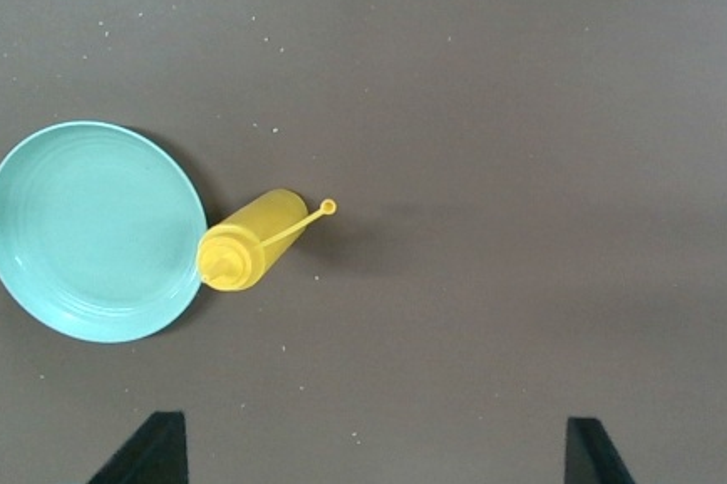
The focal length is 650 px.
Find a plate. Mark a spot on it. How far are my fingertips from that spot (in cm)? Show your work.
Where the fingertips would meet: pixel (381, 431), depth ≈ 16.4 cm
Plate: pixel (94, 216), depth ≈ 57.7 cm
Forward = object depth − fingertip depth = 57.7 − 16.4 = 41.3 cm
Right of the fingertips ≈ -28.4 cm
Down from the fingertips ≈ -4.0 cm
Distance = √(forward² + right² + down²) = √(41.3² + (-28.4)² + (-4.0)²) = 50.3 cm
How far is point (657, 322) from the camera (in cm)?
58.0
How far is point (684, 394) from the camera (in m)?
0.591
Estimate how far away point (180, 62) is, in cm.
55.3
